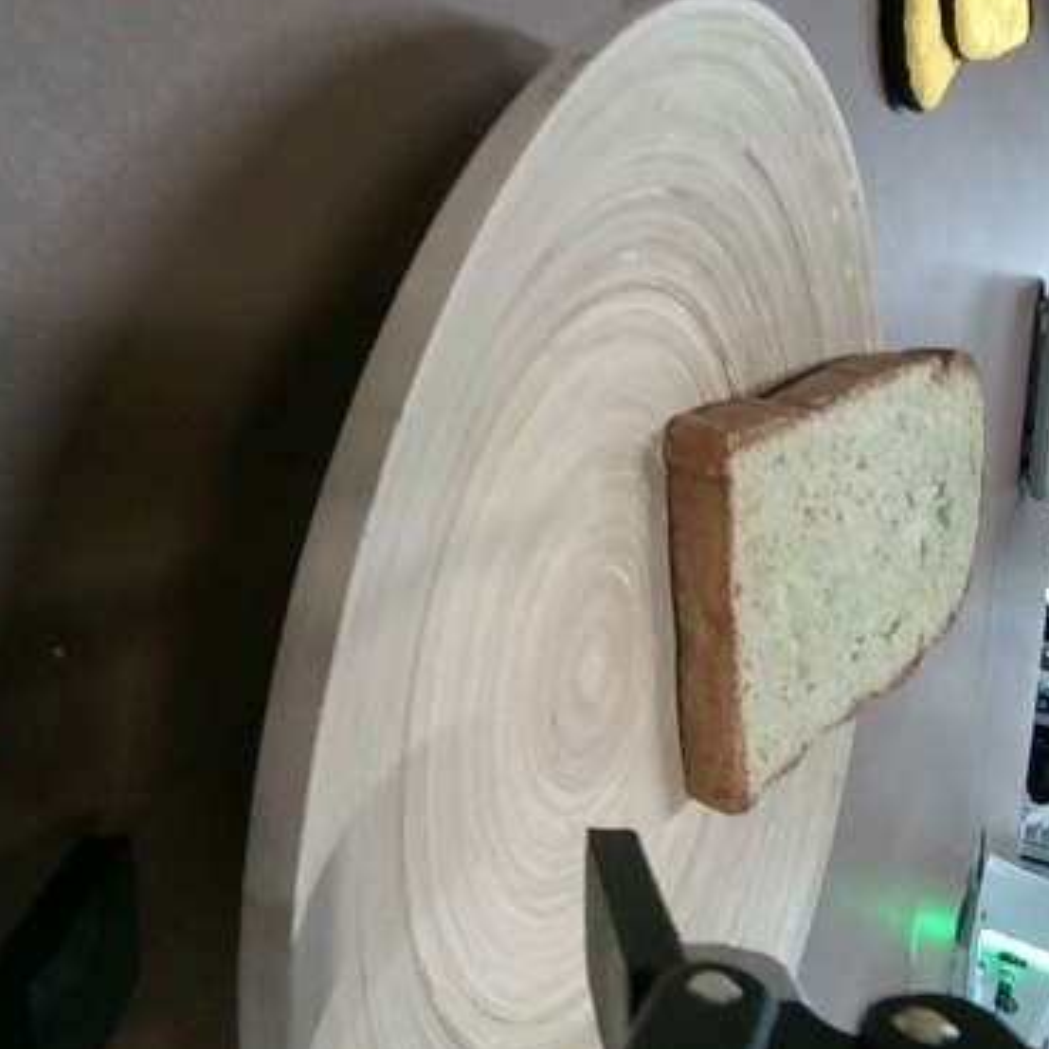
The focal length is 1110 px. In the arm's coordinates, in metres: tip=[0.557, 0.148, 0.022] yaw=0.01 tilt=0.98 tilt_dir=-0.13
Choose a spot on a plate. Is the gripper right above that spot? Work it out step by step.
Plate: pixel (595, 342)
Where the gripper would land: (342, 873)
Error right in the image: about 0.106 m
Error up in the image: about 0.070 m
Image right, in the arm's axes = (cos(yaw), sin(yaw)) = (cos(0.01), sin(0.01)) = (1.000, 0.010)
Image up, in the arm's axes = (-sin(yaw), cos(yaw)) = (-0.010, 1.000)
Move = error right * image right + error up * image up = 0.106 * (1.000, 0.010) + 0.070 * (-0.010, 1.000) = (0.105, 0.071) m
New position = tip + move = (0.557, 0.148) + (0.105, 0.071) = (0.662, 0.219) m
Distance to move = sqrt(0.105^2 + 0.071^2) = 0.127 m
Lined up (within 0.02 m)? 0.127 >= 0.02, so no
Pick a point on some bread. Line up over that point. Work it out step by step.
Bread: pixel (840, 550)
Where the gripper would land: (342, 873)
Error right in the image: about 0.204 m
Error up in the image: about 0.002 m
Image right, in the arm's axes = (cos(yaw), sin(yaw)) = (cos(0.01), sin(0.01)) = (1.000, 0.010)
Image up, in the arm's axes = (-sin(yaw), cos(yaw)) = (-0.010, 1.000)
Move = error right * image right + error up * image up = 0.204 * (1.000, 0.010) + 0.002 * (-0.010, 1.000) = (0.204, 0.004) m
New position = tip + move = (0.557, 0.148) + (0.204, 0.004) = (0.761, 0.152) m
Distance to move = sqrt(0.204^2 + 0.004^2) = 0.204 m
Already lined up (within 0.02 m)? 0.204 >= 0.02, so no
